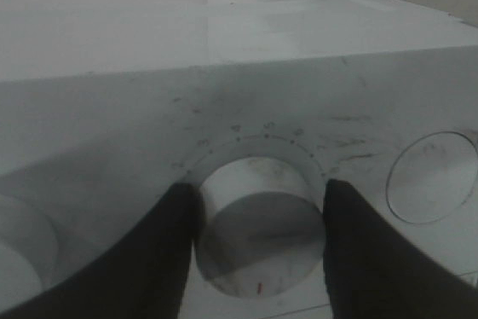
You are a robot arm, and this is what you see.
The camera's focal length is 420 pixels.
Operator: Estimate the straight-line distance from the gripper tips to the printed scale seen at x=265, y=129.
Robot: 2.4 cm
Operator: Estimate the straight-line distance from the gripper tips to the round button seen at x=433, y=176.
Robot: 6.5 cm
